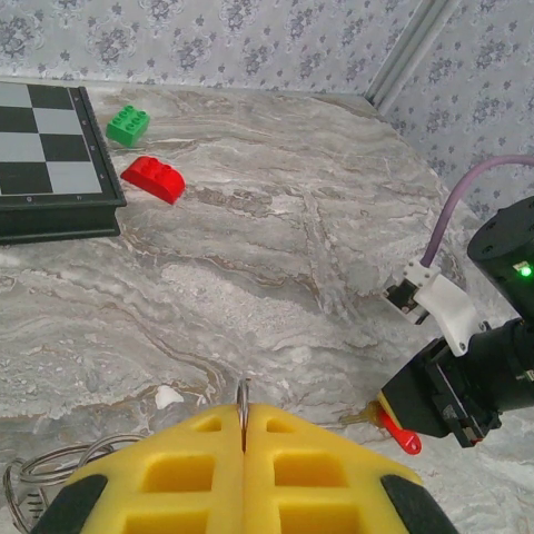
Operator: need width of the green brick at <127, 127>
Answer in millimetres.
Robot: 36 millimetres
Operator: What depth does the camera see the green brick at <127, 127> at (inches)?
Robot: 19.3 inches
